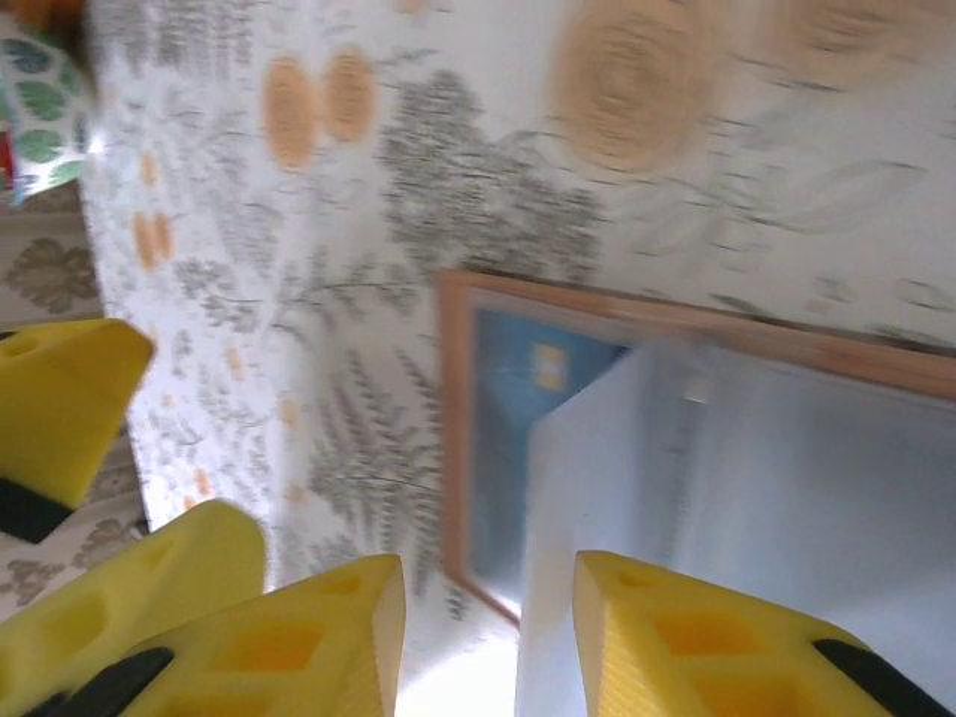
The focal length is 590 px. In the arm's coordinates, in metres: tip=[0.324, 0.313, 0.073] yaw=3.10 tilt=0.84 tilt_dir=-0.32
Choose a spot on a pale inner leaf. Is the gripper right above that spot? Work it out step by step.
Pale inner leaf: pixel (749, 493)
Where the gripper would land: (674, 470)
Gap right in the image: about 0.017 m
Gap up in the image: about 0.000 m
Image right, in the arm's axes = (cos(yaw), sin(yaw)) = (cos(3.10), sin(3.10)) = (-0.999, 0.042)
Image up, in the arm's axes = (-sin(yaw), cos(yaw)) = (-0.042, -0.999)
Move = gap right * image right + gap up * image up = 0.017 * (-0.999, 0.042) + 0.000 * (-0.042, -0.999) = (-0.017, 0.001) m
Goal = tip + move = (0.324, 0.313) + (-0.017, 0.001) = (0.307, 0.314) m
Distance to move = sqrt((-0.017)^2 + 0.001^2) = 0.017 m
Lined up (within 0.02 m)? 0.017 < 0.02, so yes
